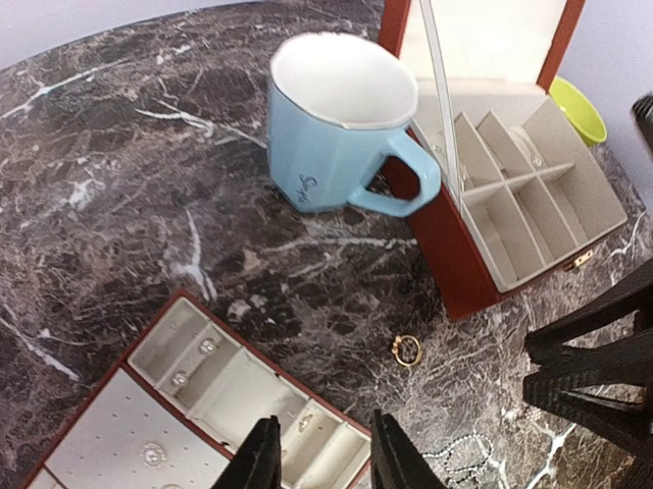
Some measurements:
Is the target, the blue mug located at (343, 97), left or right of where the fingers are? I'd say right.
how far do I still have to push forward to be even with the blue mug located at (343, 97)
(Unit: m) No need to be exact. 0.16 metres forward.
